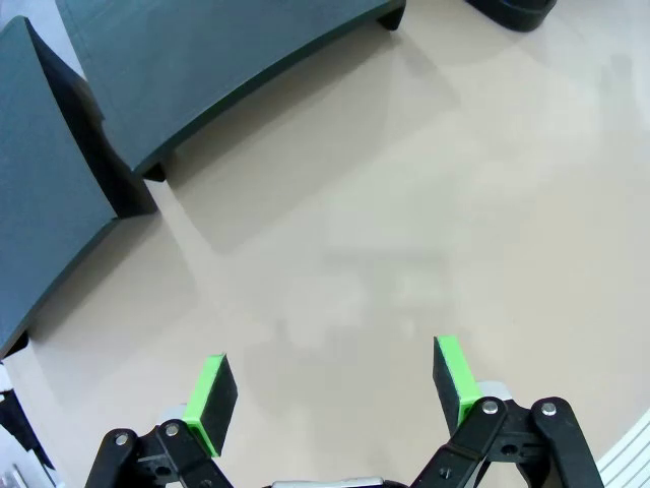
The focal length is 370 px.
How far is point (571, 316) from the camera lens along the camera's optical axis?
0.22 m

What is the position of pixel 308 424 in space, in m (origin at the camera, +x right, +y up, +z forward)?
(-0.012, -0.124, 0.243)

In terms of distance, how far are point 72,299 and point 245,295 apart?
0.592 ft

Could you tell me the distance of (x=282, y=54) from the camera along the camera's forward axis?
204 millimetres

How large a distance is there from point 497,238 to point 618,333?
0.13m

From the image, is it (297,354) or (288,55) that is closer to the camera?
(288,55)

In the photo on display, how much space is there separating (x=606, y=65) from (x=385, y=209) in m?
0.25

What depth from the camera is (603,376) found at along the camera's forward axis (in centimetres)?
21.0

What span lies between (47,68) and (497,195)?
1.198ft

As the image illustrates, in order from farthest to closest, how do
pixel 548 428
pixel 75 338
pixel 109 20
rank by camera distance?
pixel 75 338
pixel 109 20
pixel 548 428

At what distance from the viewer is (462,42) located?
251 millimetres

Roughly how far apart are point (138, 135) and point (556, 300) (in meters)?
0.30

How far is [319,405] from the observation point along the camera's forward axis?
244 millimetres

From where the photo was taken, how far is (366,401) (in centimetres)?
23.9

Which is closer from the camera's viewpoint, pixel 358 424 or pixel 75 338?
pixel 358 424

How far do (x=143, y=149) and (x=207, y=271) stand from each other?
0.10m

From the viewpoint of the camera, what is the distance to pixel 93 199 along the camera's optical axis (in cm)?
21.3

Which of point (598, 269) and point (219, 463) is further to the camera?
point (219, 463)

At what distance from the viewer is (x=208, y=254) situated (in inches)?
10.51

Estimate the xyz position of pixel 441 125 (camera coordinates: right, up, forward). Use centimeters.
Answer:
(8.4, 9.0, 24.9)

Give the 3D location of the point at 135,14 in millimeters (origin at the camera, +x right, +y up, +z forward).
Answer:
(-136, 169, 202)

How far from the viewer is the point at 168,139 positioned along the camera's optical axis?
212 millimetres

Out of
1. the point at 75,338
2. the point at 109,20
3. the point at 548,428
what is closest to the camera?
the point at 548,428
